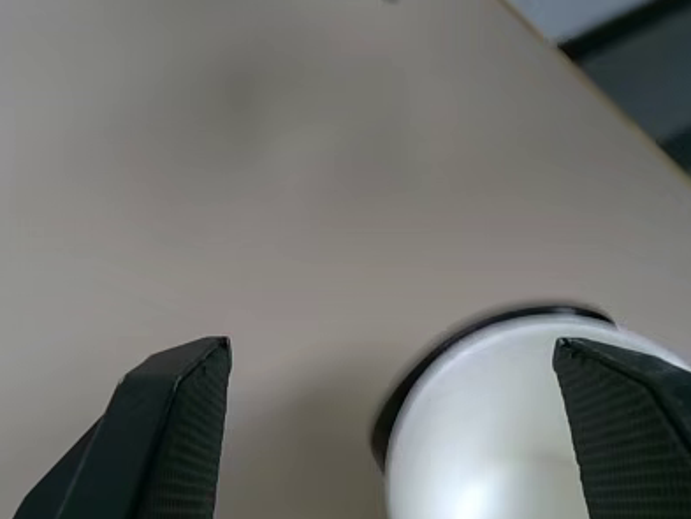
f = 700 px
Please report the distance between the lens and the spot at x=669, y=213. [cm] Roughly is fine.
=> ~31cm.
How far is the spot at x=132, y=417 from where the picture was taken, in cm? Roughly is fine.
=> ~7cm.
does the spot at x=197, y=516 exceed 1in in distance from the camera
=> Yes.
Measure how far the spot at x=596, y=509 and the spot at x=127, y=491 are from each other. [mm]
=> ~62mm.
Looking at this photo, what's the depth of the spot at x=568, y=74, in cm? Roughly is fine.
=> ~36cm.
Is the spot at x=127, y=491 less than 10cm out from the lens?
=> Yes.
